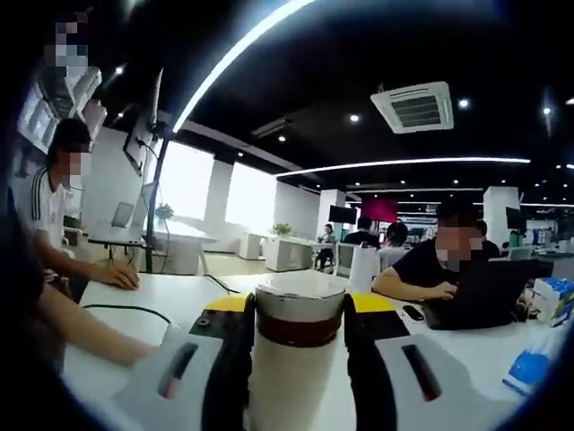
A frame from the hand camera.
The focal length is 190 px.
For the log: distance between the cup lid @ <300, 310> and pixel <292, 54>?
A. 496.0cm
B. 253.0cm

B.

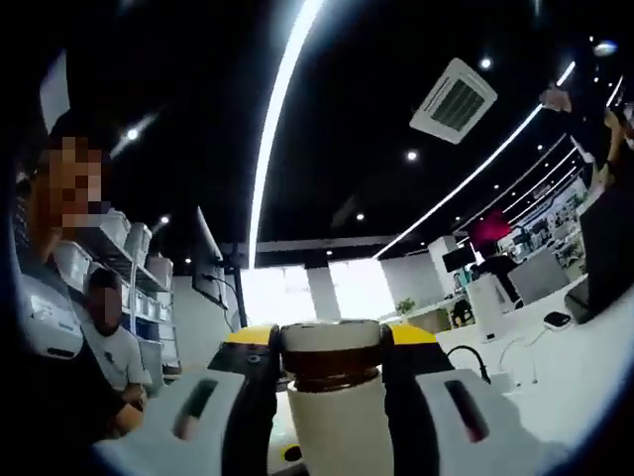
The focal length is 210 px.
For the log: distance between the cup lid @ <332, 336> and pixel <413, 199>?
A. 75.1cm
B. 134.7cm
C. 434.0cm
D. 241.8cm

C.

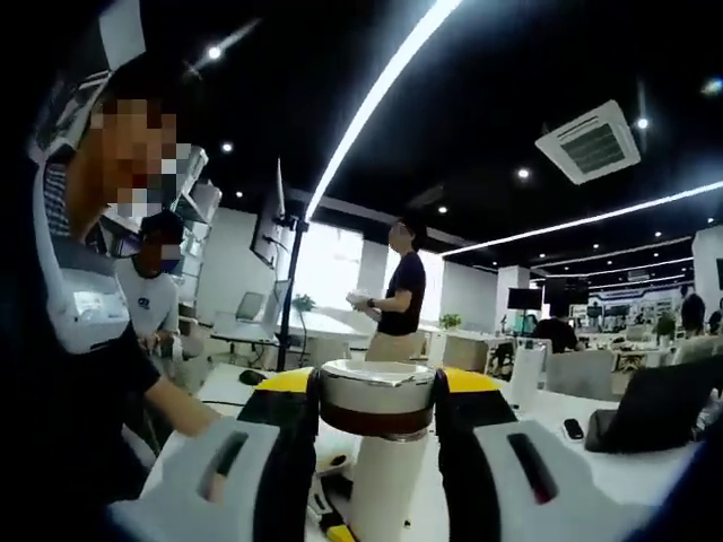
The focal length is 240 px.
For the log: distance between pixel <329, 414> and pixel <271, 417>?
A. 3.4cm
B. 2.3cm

A.

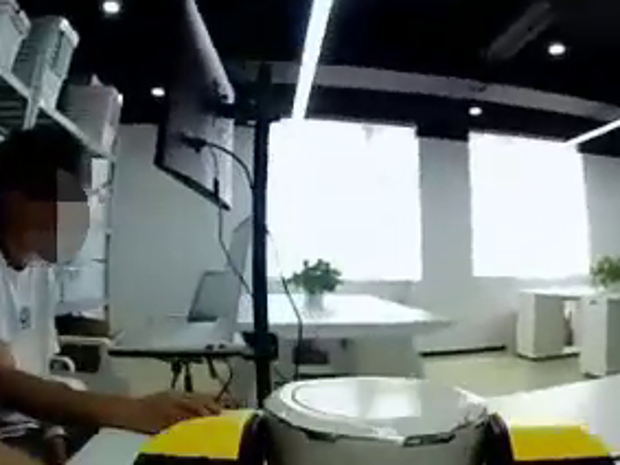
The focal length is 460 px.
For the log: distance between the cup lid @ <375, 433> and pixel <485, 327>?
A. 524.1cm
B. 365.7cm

A.

